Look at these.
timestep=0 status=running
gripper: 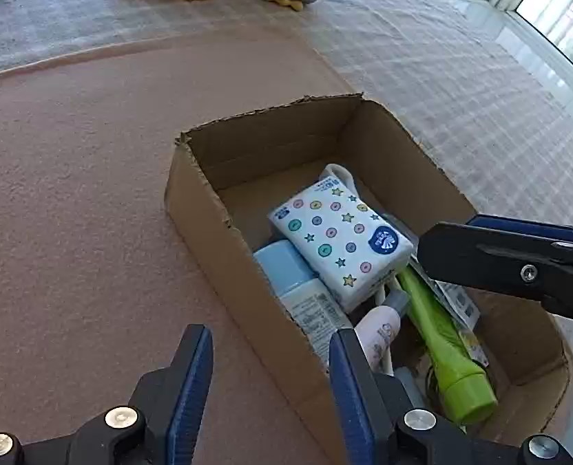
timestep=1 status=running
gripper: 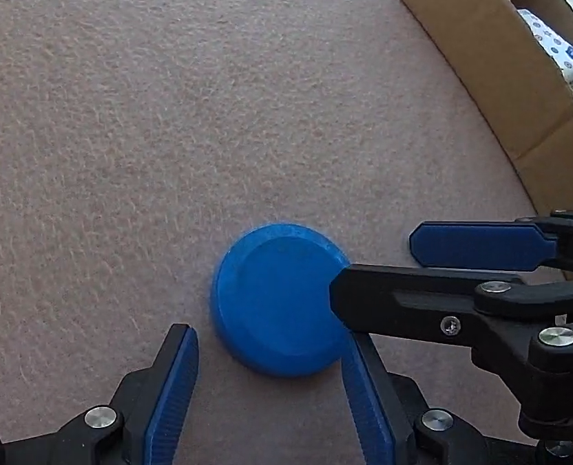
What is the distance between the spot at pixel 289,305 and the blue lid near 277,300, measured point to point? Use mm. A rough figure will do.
4 millimeters
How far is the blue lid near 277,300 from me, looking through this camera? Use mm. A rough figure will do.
130 millimeters
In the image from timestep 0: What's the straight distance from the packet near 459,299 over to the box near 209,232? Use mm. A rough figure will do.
176 millimeters
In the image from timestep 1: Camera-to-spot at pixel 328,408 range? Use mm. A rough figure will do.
135 millimeters
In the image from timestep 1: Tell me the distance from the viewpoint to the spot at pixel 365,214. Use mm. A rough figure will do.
173 millimeters
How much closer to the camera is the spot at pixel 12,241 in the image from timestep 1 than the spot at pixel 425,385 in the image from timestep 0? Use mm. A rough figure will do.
123 millimeters
